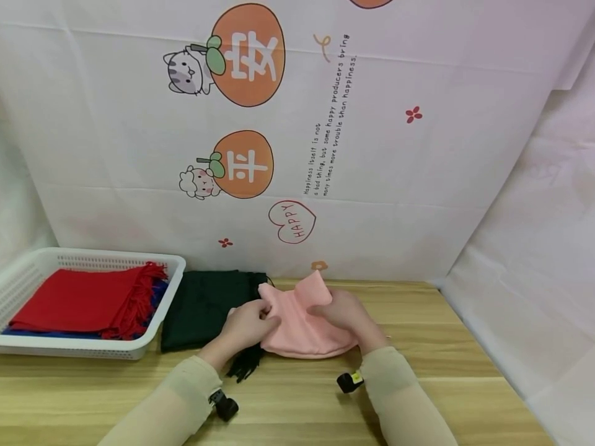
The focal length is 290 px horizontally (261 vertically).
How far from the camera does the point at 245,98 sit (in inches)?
20.34

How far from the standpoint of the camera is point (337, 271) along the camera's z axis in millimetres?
810

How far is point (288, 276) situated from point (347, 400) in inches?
14.15

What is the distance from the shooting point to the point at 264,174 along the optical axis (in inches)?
24.00

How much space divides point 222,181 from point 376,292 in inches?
20.15

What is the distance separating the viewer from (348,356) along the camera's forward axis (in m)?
0.623

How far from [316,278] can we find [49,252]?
0.612 metres

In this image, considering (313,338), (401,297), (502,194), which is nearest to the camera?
(313,338)

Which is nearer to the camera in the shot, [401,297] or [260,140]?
[260,140]

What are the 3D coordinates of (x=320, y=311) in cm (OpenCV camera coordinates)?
(4.6, 20.2, 60.7)

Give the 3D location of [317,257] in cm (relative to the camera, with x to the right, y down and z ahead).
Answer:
(5.0, 10.1, 77.3)

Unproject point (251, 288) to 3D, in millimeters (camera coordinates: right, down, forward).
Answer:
(-114, 181, 722)

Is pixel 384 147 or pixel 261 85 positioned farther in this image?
pixel 384 147

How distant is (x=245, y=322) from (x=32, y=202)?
542 millimetres

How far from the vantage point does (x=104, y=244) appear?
689mm

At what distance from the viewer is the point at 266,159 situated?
592 millimetres

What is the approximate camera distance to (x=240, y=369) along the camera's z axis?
55.4 cm

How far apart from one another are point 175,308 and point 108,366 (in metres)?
0.163

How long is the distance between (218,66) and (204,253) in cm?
46.8

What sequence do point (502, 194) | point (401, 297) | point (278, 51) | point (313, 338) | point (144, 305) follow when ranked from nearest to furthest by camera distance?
point (278, 51) → point (144, 305) → point (313, 338) → point (502, 194) → point (401, 297)

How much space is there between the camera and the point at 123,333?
51.8 centimetres

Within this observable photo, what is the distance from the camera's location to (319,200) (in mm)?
663
